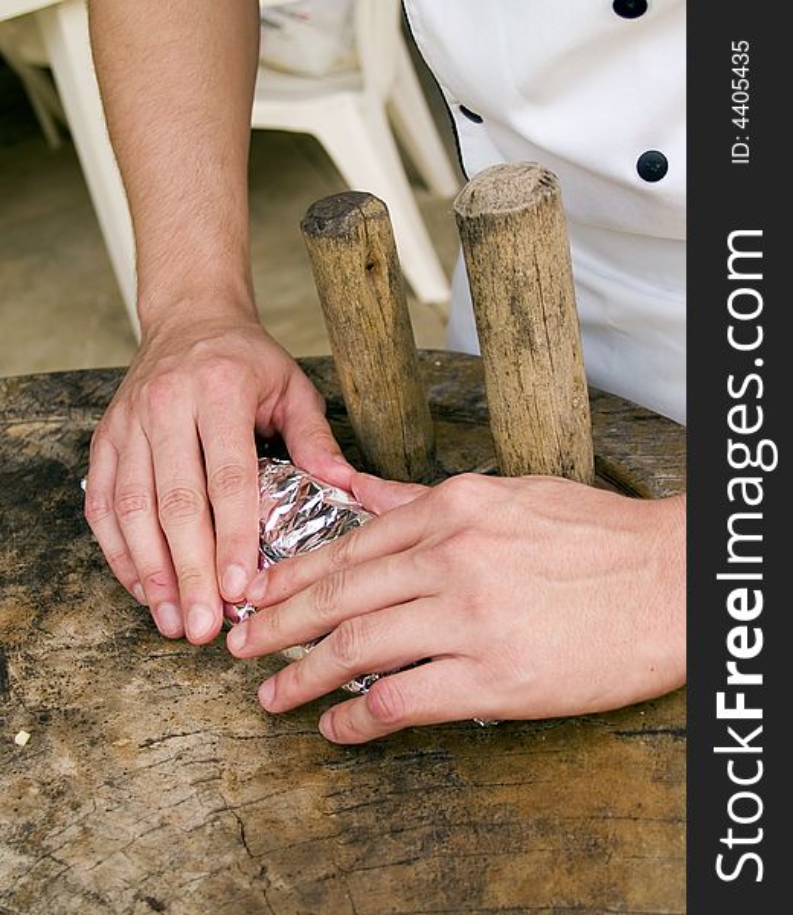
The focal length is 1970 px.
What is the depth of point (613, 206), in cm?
114.7
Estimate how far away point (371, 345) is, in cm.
105.4
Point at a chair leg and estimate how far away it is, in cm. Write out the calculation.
Position in the image: (389, 183)
Edge pixels: (343, 109), (443, 301)
Size in the image = √((443 - 343)² + (301 - 109)²) = 216 px
Actual size ≈ 26.0 cm
Depth = focal length · actual size / size in the image = 1970 · 26.0 / 216 = 237.1 cm
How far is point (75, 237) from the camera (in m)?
2.820
